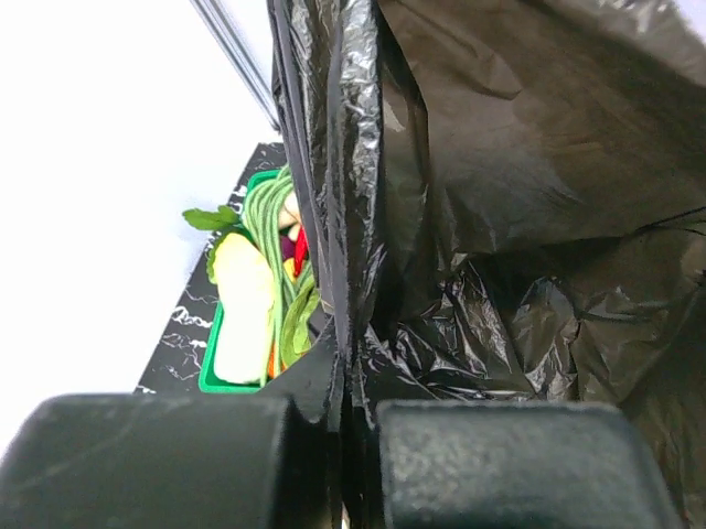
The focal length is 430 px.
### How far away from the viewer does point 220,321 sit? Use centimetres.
From the lens, point 220,321 is about 62.8 centimetres away.

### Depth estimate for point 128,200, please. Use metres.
The camera is separated from point 128,200 by 0.639 metres.

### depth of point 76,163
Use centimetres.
The distance from the camera to point 76,163 is 56.2 centimetres.

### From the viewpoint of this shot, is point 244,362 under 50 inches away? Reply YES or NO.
YES.

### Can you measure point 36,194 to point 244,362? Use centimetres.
In the real scene, point 36,194 and point 244,362 are separated by 33.2 centimetres, point to point.

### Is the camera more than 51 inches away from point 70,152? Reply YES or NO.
NO.

